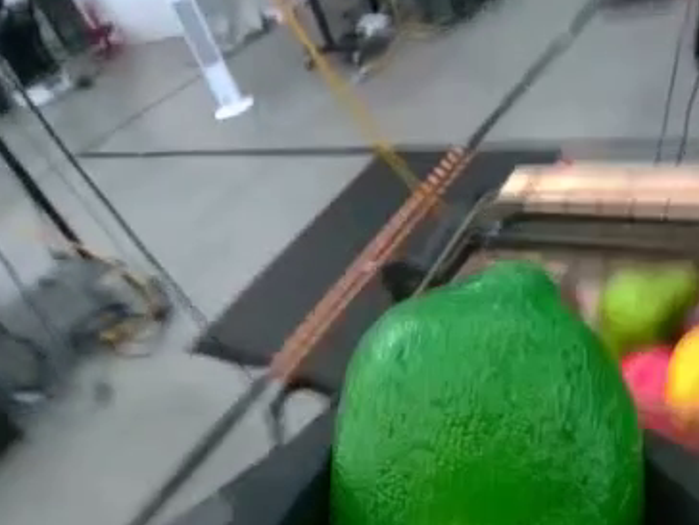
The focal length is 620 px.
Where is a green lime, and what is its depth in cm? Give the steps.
Position in the image: (486, 487)
Edge pixels: (331, 463), (644, 475)
Size in the image = √((644 - 331)² + (475 - 463)²) = 313 px
Physical size ≈ 4.1 cm
Depth = focal length × physical size / size in the image = 620 × 4.1 / 313 = 8.1 cm
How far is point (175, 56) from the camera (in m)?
5.71
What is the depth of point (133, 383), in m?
2.31
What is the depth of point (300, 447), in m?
0.09
